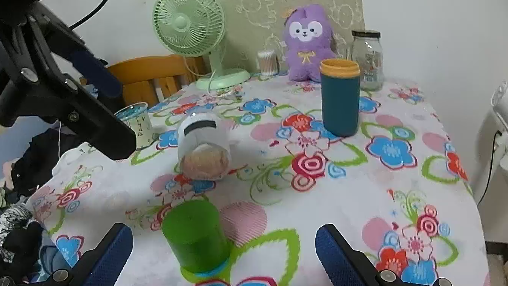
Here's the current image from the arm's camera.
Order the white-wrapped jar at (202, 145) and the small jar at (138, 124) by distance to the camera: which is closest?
The white-wrapped jar, I think.

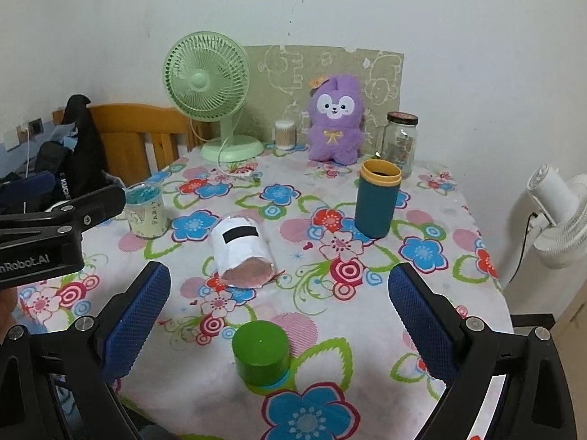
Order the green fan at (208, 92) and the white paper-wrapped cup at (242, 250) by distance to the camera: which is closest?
The white paper-wrapped cup, I think.

